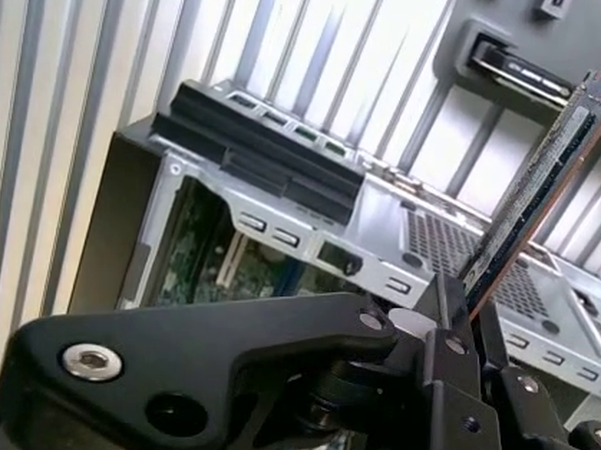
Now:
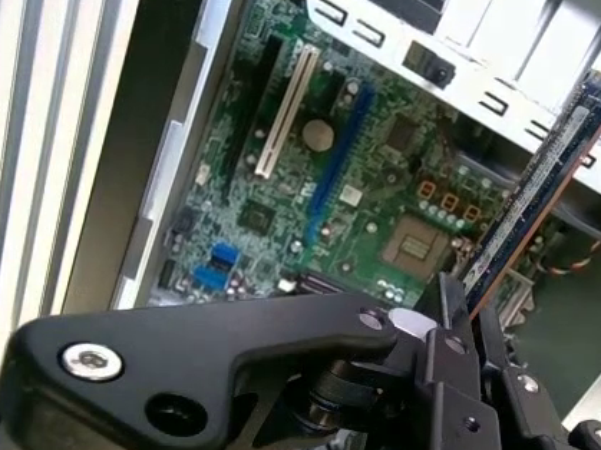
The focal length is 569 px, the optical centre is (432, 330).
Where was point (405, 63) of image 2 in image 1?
[319, 257]
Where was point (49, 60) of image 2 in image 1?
[28, 186]
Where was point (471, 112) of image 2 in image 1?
[379, 292]
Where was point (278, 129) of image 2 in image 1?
[236, 247]
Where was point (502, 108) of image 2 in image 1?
[406, 288]
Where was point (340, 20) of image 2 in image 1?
[261, 228]
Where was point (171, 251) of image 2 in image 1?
hidden
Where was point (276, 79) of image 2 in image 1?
hidden
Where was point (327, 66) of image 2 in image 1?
hidden
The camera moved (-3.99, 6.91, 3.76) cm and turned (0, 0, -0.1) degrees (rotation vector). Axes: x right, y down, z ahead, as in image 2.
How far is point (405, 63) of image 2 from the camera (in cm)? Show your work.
Same point in image 1: (319, 257)
Lens distortion: small
Without the rotation = (319, 257) rotated by (0, 0, 0.1) degrees = (319, 257)
Shift in y = 257 - 63 = 194 px
Pixels from centre = 257 - 330 = -73 px
Depth = (focal length * move down - pixels from centre * move ahead) / shift = (569 * 6.91 - (-73) * 3.76) / 194 = (3931.79 - (-274.48)) / 194 = 4206.27 / 194 = 21.7 cm
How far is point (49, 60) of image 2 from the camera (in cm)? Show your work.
Same point in image 1: (28, 186)
Lens distortion: small
Without the rotation = (28, 186) rotated by (0, 0, 0.1) degrees = (28, 185)
Shift in y = 185 - 60 = 125 px
Pixels from centre = 185 - 330 = -145 px
Depth = (focal length * move down - pixels from centre * move ahead) / shift = (569 * 6.91 - (-145) * 3.76) / 125 = (3931.79 - (-545.2)) / 125 = 4476.99 / 125 = 35.8 cm
